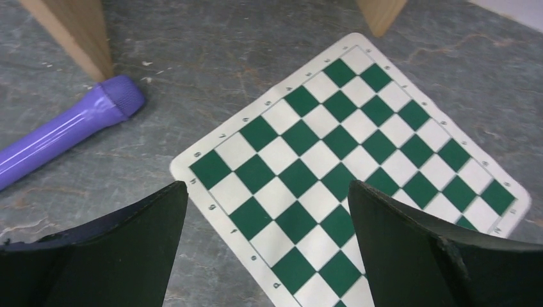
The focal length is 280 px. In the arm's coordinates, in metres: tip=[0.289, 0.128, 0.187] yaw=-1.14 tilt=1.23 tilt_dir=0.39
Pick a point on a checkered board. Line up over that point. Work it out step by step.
Checkered board: pixel (344, 124)
Spot straight below the gripper: (254, 220)
Error right in the picture ~ 0.115 m
Error up in the picture ~ 0.124 m
Picture right, in the arm's axes = (cos(yaw), sin(yaw)) = (cos(-1.14), sin(-1.14)) = (0.418, -0.909)
Picture up, in the arm's axes = (-sin(yaw), cos(yaw)) = (0.909, 0.418)
Move = error right * picture right + error up * picture up = 0.115 * (0.418, -0.909) + 0.124 * (0.909, 0.418) = (0.161, -0.053) m
Goal = tip + move = (0.289, 0.128) + (0.161, -0.053) = (0.450, 0.075) m
Distance to move = sqrt(0.161**2 + (-0.053)**2) = 0.169 m
Lined up already (within 0.02 m)? 0.169 >= 0.02, so no
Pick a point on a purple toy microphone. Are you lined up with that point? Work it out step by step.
Purple toy microphone: pixel (114, 99)
Spot straight below the gripper: (254, 220)
Error right in the picture ~ -0.156 m
Error up in the picture ~ 0.121 m
Picture right, in the arm's axes = (cos(yaw), sin(yaw)) = (cos(-1.14), sin(-1.14)) = (0.418, -0.909)
Picture up, in the arm's axes = (-sin(yaw), cos(yaw)) = (0.909, 0.418)
Move = error right * picture right + error up * picture up = -0.156 * (0.418, -0.909) + 0.121 * (0.909, 0.418) = (0.045, 0.192) m
Goal = tip + move = (0.289, 0.128) + (0.045, 0.192) = (0.334, 0.320) m
Distance to move = sqrt(0.045**2 + 0.192**2) = 0.197 m
Lined up (within 0.02 m)? 0.197 >= 0.02, so no
